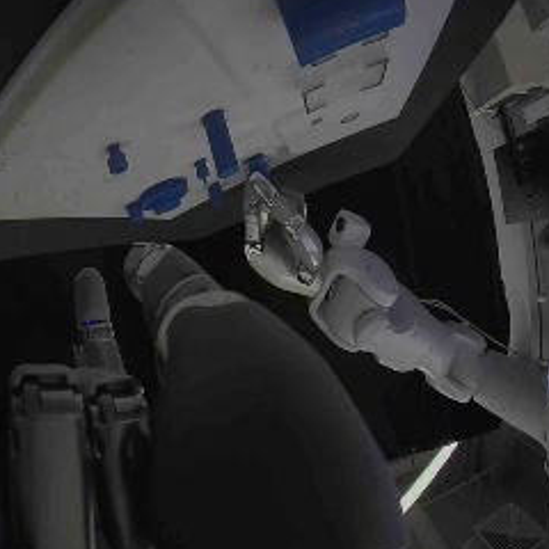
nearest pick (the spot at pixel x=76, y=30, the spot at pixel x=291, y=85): spot at pixel x=76, y=30
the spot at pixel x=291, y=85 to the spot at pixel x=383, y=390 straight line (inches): 56.8
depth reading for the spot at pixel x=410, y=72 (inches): 12.0
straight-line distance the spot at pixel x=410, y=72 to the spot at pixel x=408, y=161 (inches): 53.5
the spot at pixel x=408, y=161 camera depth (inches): 59.9
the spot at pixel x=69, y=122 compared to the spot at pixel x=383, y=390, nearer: spot at pixel x=69, y=122
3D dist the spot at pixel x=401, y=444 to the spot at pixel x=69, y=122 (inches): 72.1
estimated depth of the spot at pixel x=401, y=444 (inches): 61.9
